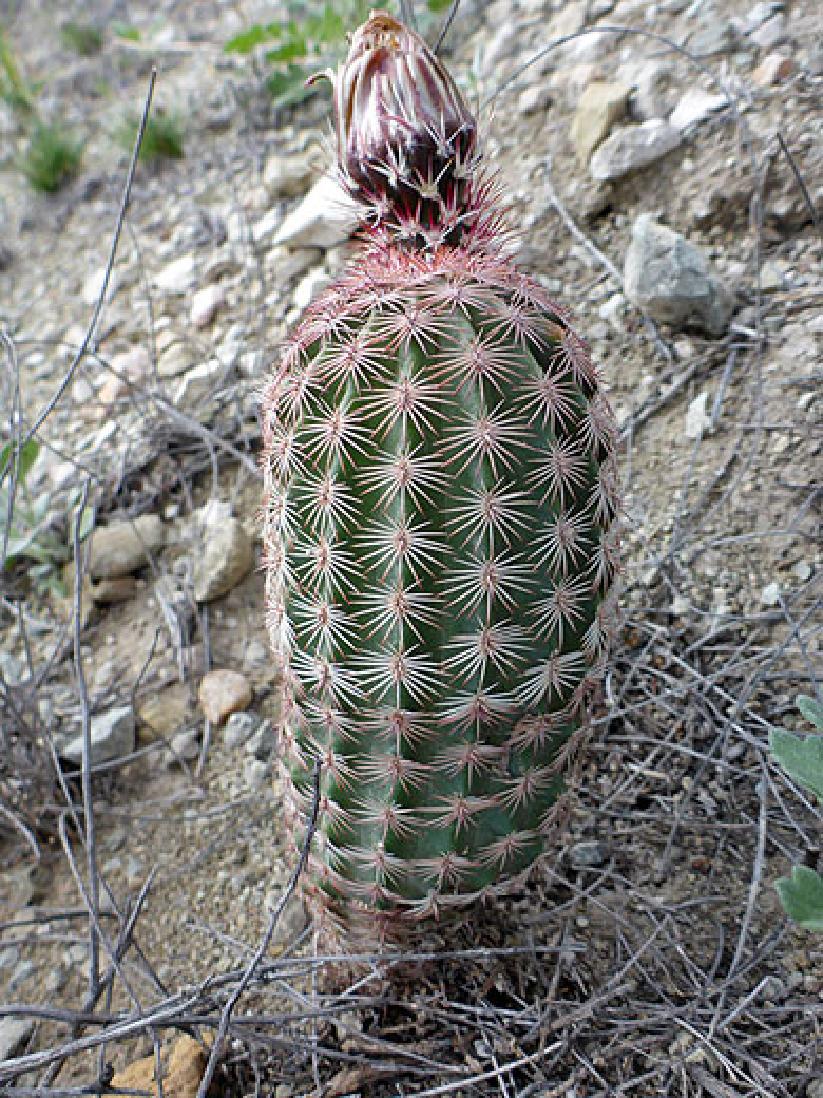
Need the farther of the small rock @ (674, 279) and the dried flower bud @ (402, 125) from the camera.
small rock
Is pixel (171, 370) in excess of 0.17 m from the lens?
Yes.
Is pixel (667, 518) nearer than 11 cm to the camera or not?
No.
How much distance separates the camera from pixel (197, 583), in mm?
315
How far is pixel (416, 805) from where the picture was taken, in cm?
20.7
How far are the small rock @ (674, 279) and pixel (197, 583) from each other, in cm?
12.7
